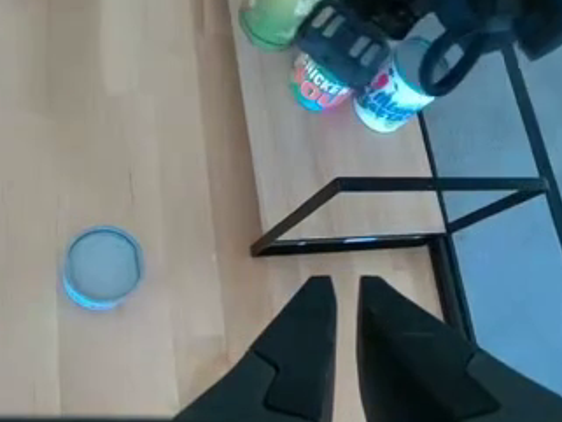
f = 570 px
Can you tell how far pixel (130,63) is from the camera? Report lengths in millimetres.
Roughly 562 millimetres.
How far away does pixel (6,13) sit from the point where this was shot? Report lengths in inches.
Roughly 20.8 inches.
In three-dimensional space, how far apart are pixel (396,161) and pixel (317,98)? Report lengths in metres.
Roughly 0.109 metres.
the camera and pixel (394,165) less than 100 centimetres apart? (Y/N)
Y.
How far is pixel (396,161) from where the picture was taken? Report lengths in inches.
Roughly 23.3 inches.
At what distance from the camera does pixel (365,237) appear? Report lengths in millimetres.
Roughly 549 millimetres.
